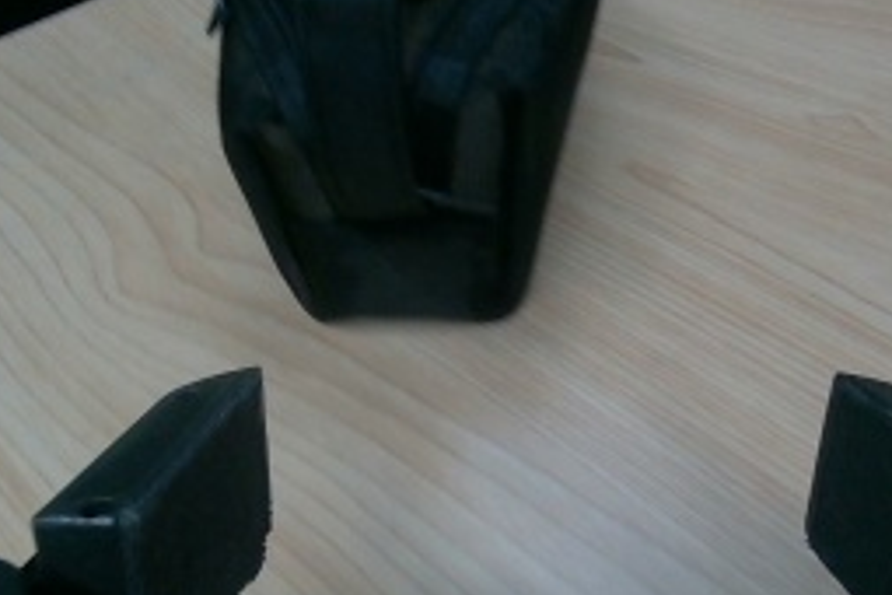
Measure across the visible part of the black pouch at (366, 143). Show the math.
True span ≈ 7.1 cm
Edge pixels: (225, 143), (561, 143)
Span in the image = 561 - 225 = 336 px
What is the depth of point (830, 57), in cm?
26.0
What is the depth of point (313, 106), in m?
0.144
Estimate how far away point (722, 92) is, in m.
0.251
